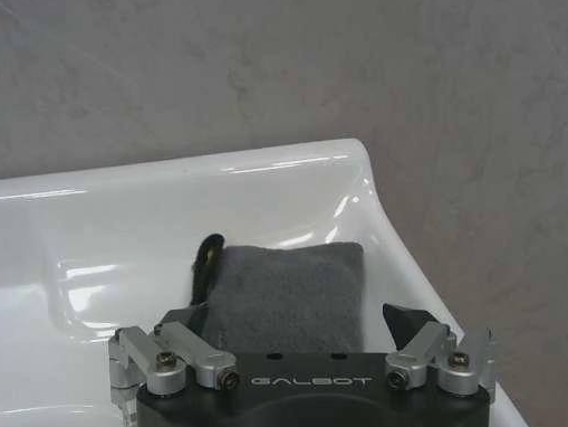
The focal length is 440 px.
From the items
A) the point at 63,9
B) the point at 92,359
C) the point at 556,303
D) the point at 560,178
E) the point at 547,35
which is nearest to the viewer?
the point at 63,9

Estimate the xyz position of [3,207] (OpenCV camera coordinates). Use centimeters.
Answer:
(-17.4, -0.4, 26.4)

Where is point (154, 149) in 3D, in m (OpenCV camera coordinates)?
(-0.088, -0.044, 0.294)

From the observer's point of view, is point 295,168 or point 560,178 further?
point 560,178

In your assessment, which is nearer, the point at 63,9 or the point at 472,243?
the point at 63,9

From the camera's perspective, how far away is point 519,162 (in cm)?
39.0

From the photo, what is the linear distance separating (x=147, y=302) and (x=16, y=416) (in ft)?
0.297

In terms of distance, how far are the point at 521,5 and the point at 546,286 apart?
1.138 ft

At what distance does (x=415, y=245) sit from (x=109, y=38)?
0.314 metres

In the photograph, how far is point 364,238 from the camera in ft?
0.916

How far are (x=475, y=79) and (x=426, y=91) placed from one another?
40 mm

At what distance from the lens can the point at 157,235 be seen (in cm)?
28.6

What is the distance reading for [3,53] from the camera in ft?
0.781

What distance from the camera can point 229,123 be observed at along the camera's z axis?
0.977ft

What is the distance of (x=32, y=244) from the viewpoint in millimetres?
276

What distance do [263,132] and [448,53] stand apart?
5.61 inches

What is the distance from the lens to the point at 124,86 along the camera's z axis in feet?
0.871

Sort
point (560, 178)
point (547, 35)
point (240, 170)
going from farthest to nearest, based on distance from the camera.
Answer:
point (560, 178) > point (547, 35) > point (240, 170)

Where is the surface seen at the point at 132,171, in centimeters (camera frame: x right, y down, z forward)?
(-10.0, -2.8, 28.3)

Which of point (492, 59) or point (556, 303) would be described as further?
point (556, 303)

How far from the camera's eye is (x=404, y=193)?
37.8cm

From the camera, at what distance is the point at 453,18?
0.970 ft

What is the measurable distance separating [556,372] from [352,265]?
580 mm
